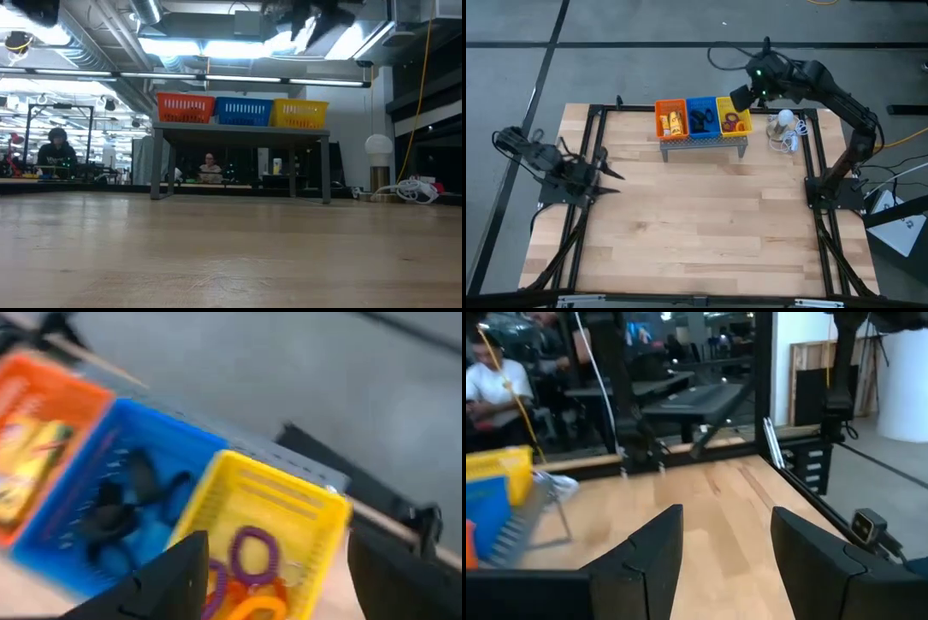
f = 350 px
1. Distance between end-effector fingertips and the orange basket at <13, 436>? Roughly is fine. Say it as you would aloud.
three hundred twenty-five millimetres
2. Check the wrist cam and decide if the hand goes up or down to aim at the yellow basket at <268, 562>.
down
3. Which way should I jog the tool to line it up with the blue basket at <130, 505>, left or right?
left
4. What's the camera's distance to the blue basket at <130, 505>? Roughly is fine. Say it as you would aloud.
three hundred nineteen millimetres
5. How far must the end effector move forward until its tips are level with the yellow basket at <268, 562>? Roughly is fine. Say it as you would aloud.
one hundred sixty-seven millimetres
